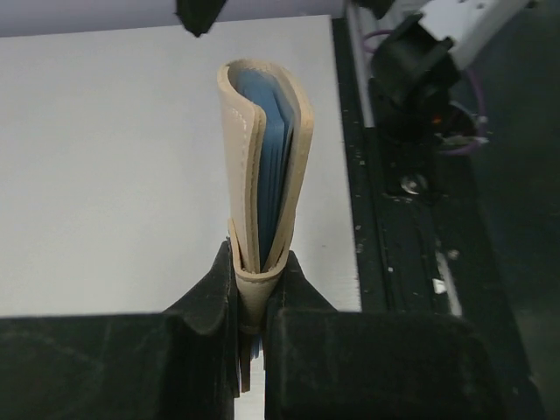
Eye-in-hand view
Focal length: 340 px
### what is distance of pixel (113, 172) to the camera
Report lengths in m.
0.476 m

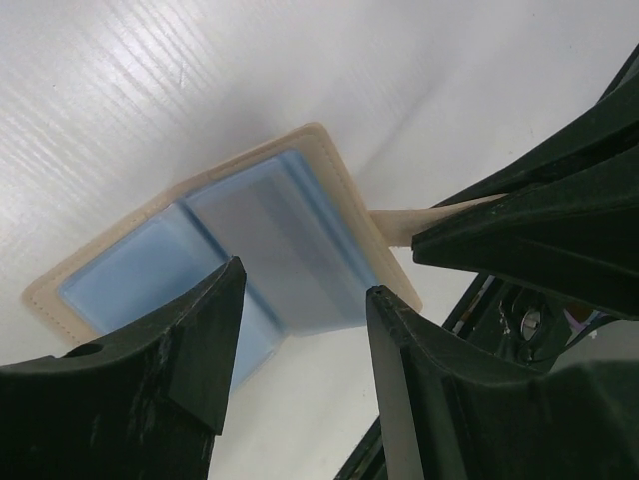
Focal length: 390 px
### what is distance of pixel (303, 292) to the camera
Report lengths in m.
0.189 m

